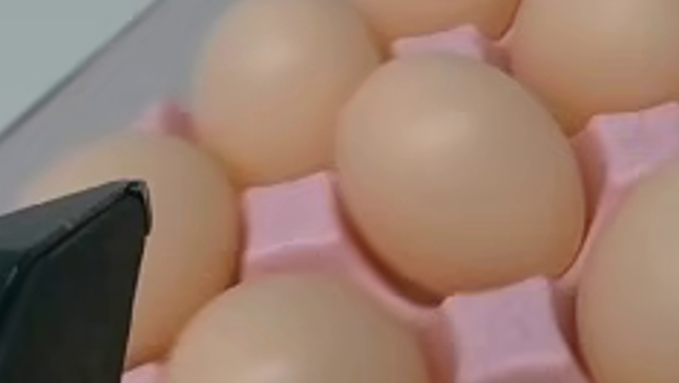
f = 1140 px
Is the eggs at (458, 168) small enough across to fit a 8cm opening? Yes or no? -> Yes
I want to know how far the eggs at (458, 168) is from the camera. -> 184mm
